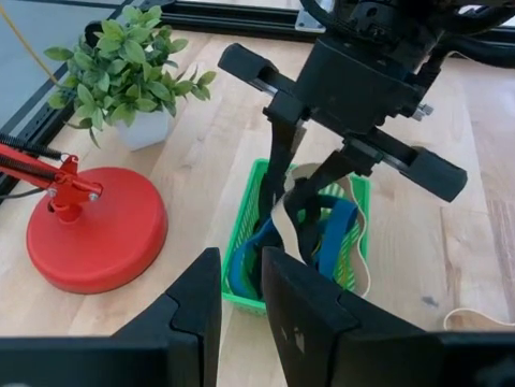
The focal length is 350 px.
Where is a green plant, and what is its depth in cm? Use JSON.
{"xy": [121, 81], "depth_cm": 34.3}
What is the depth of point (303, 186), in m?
0.266
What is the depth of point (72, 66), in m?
0.354
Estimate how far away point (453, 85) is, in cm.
49.4
